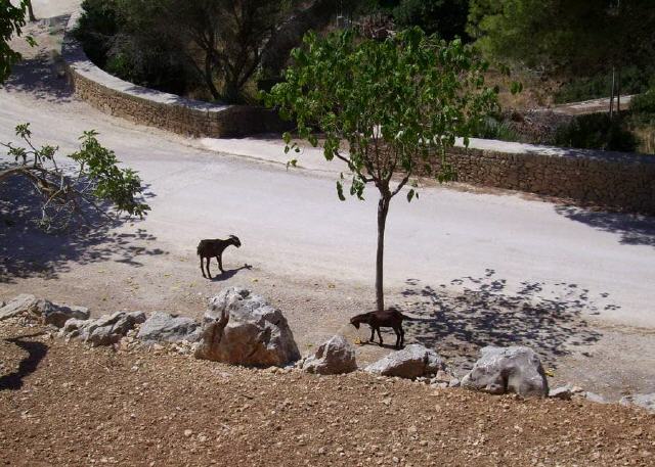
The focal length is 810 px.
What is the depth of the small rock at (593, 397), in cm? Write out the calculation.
Edges: (584, 393), (606, 402)
Real size ≈ 25.7 cm
Size in pixels = sqrt((606 - 584)^2 + (402 - 393)^2) = 24 px
Distance from the camera = focal length * real size / size in pixels = 810 * 25.7 / 24 = 867.4 cm
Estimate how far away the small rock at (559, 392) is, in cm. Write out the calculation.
Edges: (548, 392), (572, 392)
Real size ≈ 24.9 cm
Size in pixels = 572 - 548 = 24 px
Distance from the camera = focal length * real size / size in pixels = 810 * 24.9 / 24 = 840.4 cm
